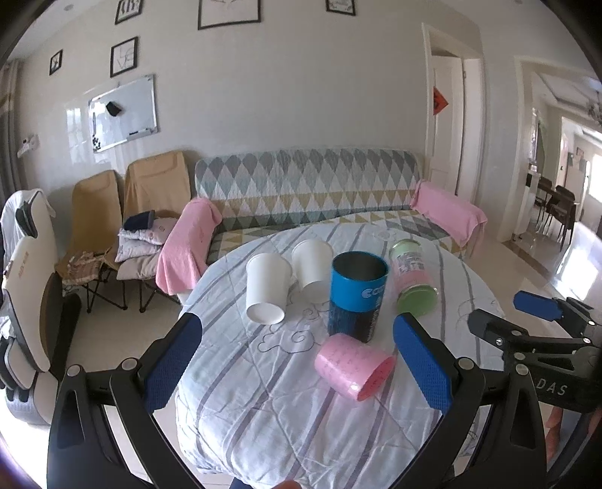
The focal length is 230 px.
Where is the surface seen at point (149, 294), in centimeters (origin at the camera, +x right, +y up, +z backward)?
(-103.3, -32.8, -138.1)

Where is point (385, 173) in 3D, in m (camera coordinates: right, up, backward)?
(0.623, 0.519, -1.471)

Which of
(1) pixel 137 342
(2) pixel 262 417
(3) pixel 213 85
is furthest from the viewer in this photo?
(3) pixel 213 85

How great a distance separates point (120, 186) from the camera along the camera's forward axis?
1290 millimetres

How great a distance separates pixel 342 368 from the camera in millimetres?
202

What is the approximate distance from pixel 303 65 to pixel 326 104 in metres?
0.33

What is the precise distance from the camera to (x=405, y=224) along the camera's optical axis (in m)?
1.33

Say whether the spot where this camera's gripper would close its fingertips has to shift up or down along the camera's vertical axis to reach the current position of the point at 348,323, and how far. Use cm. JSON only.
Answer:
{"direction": "down", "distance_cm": 5.3}

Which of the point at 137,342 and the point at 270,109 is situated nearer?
the point at 137,342

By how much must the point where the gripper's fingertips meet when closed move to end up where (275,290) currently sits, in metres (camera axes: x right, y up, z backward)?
(-0.027, -0.023, -0.177)

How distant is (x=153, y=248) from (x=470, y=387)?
1370 mm

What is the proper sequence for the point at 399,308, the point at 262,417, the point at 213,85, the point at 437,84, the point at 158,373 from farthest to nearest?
the point at 437,84, the point at 213,85, the point at 399,308, the point at 262,417, the point at 158,373

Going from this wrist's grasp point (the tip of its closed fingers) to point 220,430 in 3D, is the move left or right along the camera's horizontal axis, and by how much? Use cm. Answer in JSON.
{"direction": "left", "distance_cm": 8.1}

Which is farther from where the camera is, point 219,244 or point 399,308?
point 219,244

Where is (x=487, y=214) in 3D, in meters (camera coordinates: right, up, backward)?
(2.223, 0.386, -1.989)

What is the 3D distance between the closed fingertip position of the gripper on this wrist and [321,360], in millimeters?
126

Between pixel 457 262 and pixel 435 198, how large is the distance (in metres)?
1.18

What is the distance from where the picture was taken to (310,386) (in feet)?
0.75

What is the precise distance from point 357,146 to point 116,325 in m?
2.12

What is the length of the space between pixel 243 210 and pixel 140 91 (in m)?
1.15

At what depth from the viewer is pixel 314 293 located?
0.34m

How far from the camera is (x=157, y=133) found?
121.6 centimetres

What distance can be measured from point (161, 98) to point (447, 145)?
290.7 centimetres

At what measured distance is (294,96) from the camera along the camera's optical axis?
129.6 cm

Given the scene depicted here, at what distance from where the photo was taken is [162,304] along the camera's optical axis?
1332 mm

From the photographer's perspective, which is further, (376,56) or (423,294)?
(376,56)

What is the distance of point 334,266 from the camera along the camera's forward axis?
257 mm
